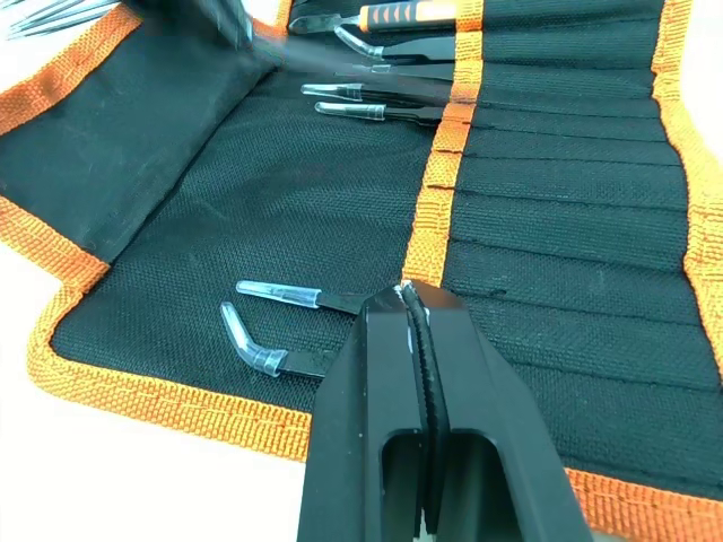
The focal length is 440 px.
The depth at the spot at [93, 412] is one hundred two millimetres.
The z-distance from the camera to the spot at [594, 419] is ninety millimetres.
The nearer to the camera, of the spot at [639, 465] and the spot at [84, 223], is the spot at [639, 465].
Compared with the spot at [322, 341], the spot at [158, 172] is farther from the lens by thirty-eight millimetres.
The spot at [84, 223] and the spot at [639, 465] sit about one hundred fifty millimetres from each other.
A string stretched from the spot at [594, 419] to the spot at [322, 341] would measure sixty-one millimetres.
Relative to the camera, the spot at [426, 330] sits at a depth of seventy-three millimetres.
